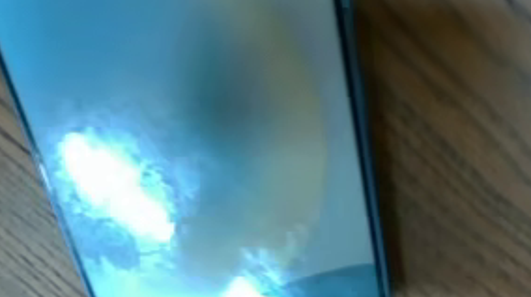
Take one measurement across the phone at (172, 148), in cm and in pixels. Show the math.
True span ≈ 7.3 cm
Opposite edges: (40, 167), (364, 122)
Span in pixels = √((364 - 40)² + (167 - 122)²) = 327 px
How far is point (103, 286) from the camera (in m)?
0.151
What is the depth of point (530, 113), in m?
0.122
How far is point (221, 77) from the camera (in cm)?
12.1
